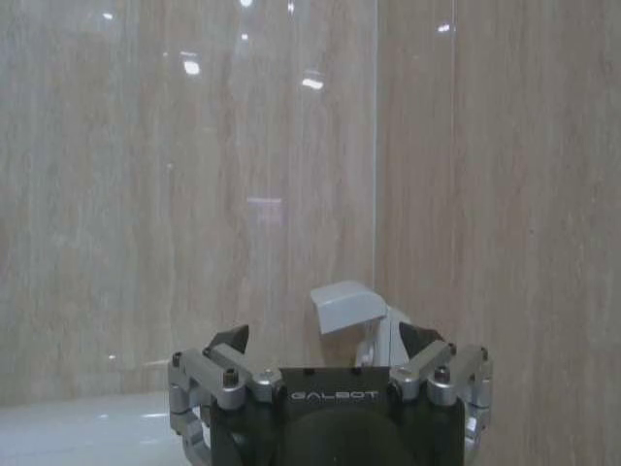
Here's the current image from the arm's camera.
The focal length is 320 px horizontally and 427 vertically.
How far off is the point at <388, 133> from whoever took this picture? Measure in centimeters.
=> 51.9
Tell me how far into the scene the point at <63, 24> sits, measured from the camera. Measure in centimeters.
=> 46.8
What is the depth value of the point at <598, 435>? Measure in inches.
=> 8.0
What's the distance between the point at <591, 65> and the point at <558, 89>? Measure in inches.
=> 0.9
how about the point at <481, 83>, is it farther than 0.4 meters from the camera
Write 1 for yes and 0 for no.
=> 0
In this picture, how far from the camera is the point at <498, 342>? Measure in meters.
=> 0.287
